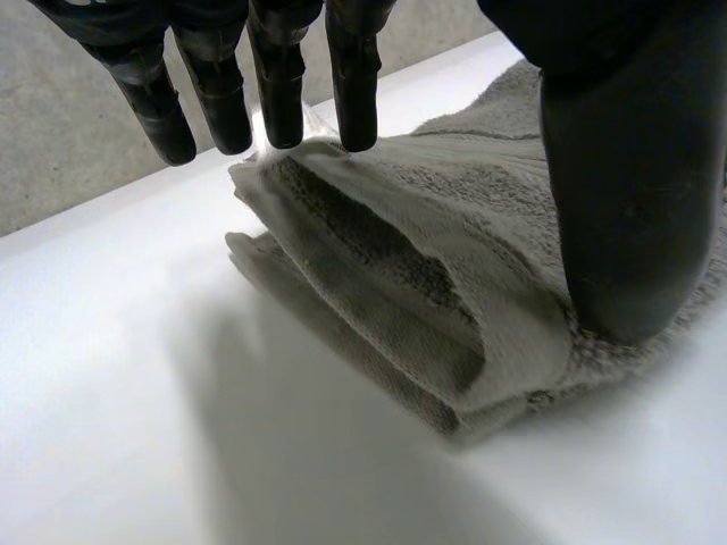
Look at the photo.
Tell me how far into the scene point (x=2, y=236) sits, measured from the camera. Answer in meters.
About 0.542 m.
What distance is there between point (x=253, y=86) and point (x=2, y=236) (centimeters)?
About 37.9 cm.
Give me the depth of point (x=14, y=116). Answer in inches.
About 20.4 in.
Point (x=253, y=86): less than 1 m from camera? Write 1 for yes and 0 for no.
1
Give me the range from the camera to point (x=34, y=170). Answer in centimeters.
About 54.4 cm.
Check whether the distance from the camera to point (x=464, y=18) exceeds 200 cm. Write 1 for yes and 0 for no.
0
